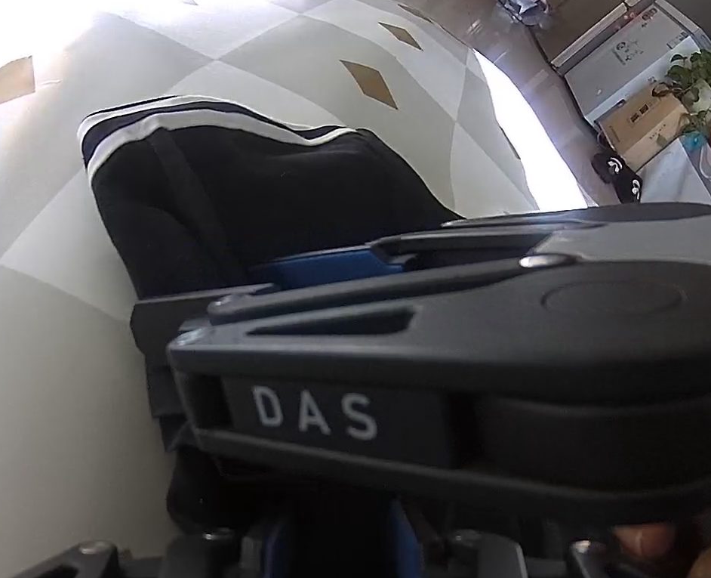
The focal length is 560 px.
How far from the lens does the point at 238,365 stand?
0.277 ft

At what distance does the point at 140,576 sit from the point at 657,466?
83 mm

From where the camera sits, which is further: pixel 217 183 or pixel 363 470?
pixel 217 183

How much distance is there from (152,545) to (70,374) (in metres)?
0.06

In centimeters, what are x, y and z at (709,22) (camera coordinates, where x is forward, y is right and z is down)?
(224.7, 179.3, -145.7)

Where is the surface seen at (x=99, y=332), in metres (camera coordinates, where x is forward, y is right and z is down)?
(0.164, -0.080, 0.012)

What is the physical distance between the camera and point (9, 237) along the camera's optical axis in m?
0.17

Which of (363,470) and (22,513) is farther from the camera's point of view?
(22,513)

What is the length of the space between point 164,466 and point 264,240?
80 mm

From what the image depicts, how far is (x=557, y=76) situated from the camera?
2737 millimetres

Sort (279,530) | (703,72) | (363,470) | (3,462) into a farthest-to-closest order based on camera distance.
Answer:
(703,72)
(3,462)
(279,530)
(363,470)

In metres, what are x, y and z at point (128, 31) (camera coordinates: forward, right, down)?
(0.285, -0.128, -0.154)

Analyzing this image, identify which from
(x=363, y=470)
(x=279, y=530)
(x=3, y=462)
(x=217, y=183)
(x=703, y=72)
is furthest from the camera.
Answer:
(x=703, y=72)

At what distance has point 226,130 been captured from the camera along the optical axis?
0.650 ft

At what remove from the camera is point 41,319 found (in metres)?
0.16

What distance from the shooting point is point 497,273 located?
92mm

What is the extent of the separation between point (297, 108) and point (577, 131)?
2348 millimetres

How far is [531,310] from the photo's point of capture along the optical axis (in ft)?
0.23

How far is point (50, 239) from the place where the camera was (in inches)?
6.88

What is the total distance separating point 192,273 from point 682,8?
3095 millimetres

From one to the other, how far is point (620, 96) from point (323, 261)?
2568mm

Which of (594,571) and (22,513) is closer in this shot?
(594,571)

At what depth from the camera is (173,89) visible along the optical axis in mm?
255
